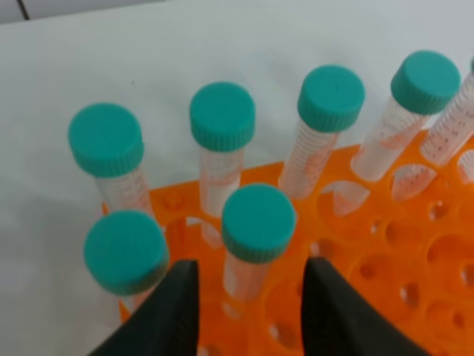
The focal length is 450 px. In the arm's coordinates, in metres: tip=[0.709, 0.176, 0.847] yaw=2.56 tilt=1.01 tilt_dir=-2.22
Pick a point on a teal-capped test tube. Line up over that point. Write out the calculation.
Teal-capped test tube: pixel (255, 231)
Spot straight below the gripper: (253, 289)
Error right in the image ≈ -0.001 m
Error up in the image ≈ 0.009 m
Image right, in the arm's axes = (cos(yaw), sin(yaw)) = (cos(2.56), sin(2.56)) = (-0.836, 0.549)
Image up, in the arm's axes = (-sin(yaw), cos(yaw)) = (-0.549, -0.836)
Move = error right × image right + error up × image up = -0.001 × (-0.836, 0.549) + 0.009 × (-0.549, -0.836) = (-0.004, -0.008) m
New position = tip + move = (0.709, 0.176) + (-0.004, -0.008) = (0.705, 0.168) m
Distance to move = √((-0.004)² + (-0.008)²) = 0.009 m
Lined up before the move (within 0.02 m)? 0.009 < 0.02, so yes
